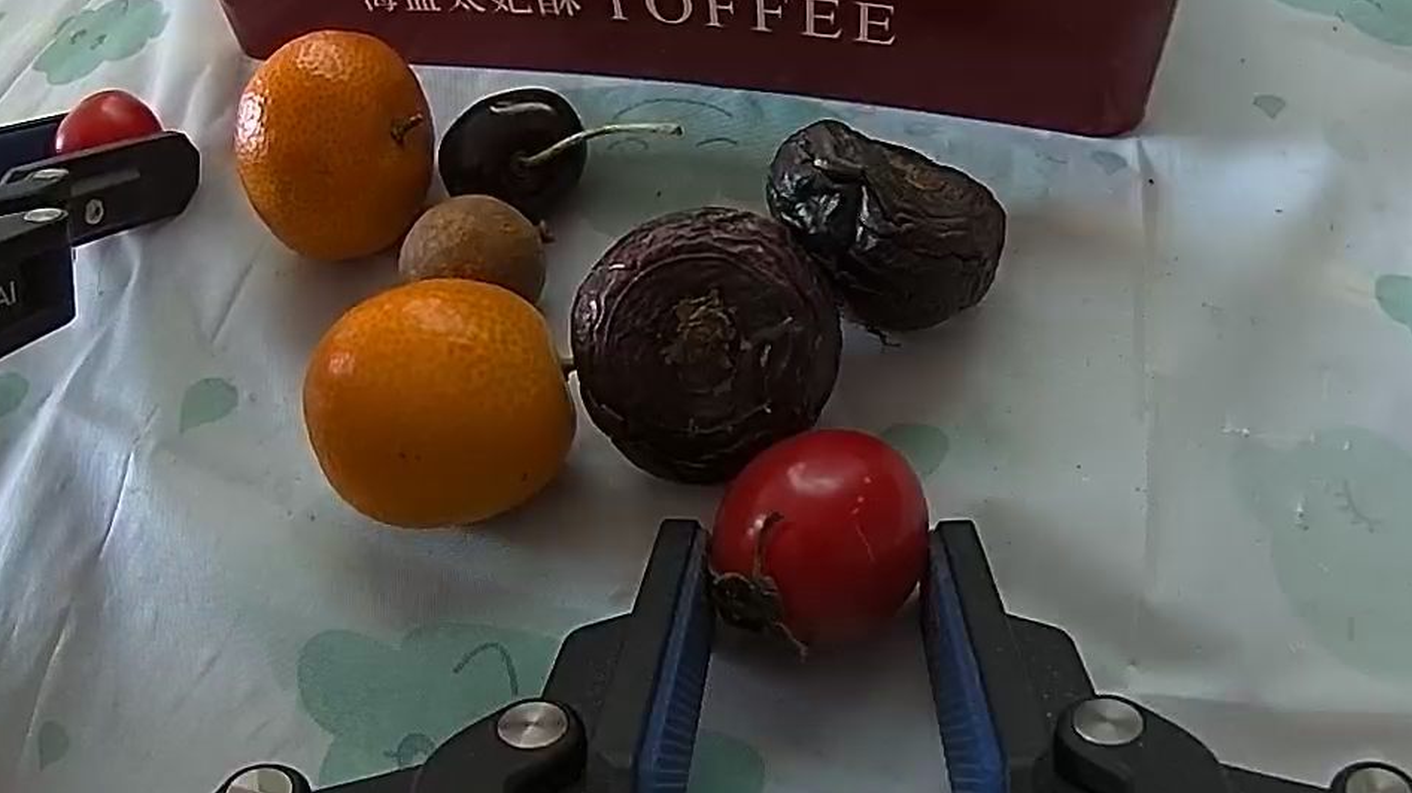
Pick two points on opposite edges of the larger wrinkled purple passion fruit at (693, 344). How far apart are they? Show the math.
Physical size ≈ 3.8 cm
Edges: (588, 410), (821, 266)
Size in pixels = √((821 − 588)² + (410 − 266)²) = 274 px
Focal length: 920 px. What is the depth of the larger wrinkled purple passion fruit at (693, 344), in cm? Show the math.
Depth = focal length × physical size ÷ size in pixels = 920 × 3.8 ÷ 274 = 12.8 cm
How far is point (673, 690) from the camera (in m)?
0.087
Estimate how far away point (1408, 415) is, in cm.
14.2
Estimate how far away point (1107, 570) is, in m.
0.127
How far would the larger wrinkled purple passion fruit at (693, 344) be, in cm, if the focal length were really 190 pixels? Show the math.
Depth = focal length × physical size ÷ size in pixels = 190 × 3.8 ÷ 274 = 2.6 cm
